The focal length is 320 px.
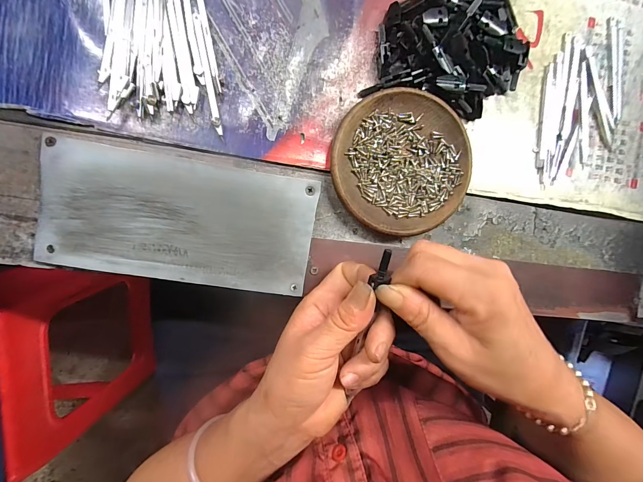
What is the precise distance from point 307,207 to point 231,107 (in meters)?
0.10

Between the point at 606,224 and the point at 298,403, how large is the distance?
0.32m

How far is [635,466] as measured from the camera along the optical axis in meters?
0.24

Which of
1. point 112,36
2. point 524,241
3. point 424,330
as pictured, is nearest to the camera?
point 424,330

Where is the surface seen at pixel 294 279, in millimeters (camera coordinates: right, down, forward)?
(-22, 31, 261)

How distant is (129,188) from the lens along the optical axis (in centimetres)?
23.9

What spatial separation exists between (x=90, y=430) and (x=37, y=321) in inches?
24.81

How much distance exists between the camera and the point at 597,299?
30.4cm

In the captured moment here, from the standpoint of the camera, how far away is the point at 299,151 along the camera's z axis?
0.862 feet

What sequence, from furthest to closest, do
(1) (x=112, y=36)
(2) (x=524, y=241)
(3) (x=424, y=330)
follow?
(2) (x=524, y=241) → (1) (x=112, y=36) → (3) (x=424, y=330)

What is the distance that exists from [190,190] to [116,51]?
4.32 inches

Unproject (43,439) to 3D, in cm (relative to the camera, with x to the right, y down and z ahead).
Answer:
(-39.4, 28.2, 45.3)

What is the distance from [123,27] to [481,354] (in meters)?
0.33

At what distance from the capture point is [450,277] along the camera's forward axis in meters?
0.18

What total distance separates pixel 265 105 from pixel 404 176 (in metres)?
0.13

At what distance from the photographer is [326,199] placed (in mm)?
271

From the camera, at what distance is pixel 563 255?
301 mm

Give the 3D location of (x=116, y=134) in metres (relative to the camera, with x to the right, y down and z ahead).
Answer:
(-0.155, -0.080, 0.241)

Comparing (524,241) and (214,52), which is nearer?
(214,52)

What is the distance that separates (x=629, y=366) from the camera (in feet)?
1.59

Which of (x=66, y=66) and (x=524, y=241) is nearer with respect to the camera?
(x=66, y=66)

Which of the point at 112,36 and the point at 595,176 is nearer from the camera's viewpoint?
the point at 112,36

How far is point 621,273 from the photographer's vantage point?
309 millimetres
